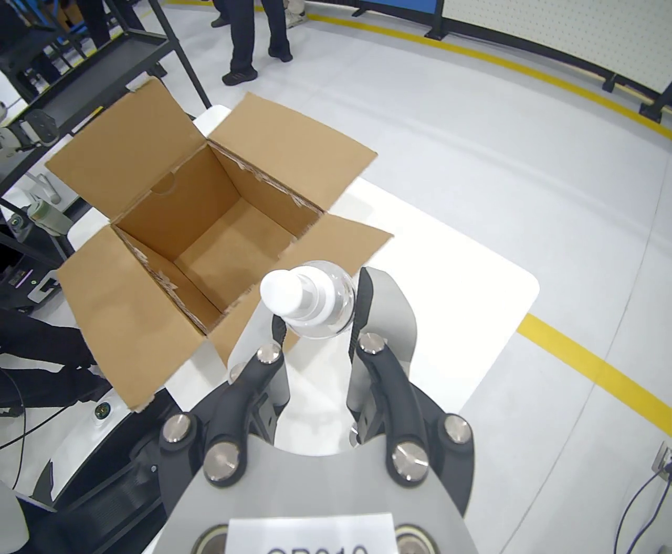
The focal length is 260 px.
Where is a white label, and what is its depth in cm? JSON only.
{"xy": [311, 535], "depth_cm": 4.8}
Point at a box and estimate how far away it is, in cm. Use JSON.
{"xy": [132, 314], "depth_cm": 33.6}
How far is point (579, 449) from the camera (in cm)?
77.7
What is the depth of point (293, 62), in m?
1.893
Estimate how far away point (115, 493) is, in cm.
63.5
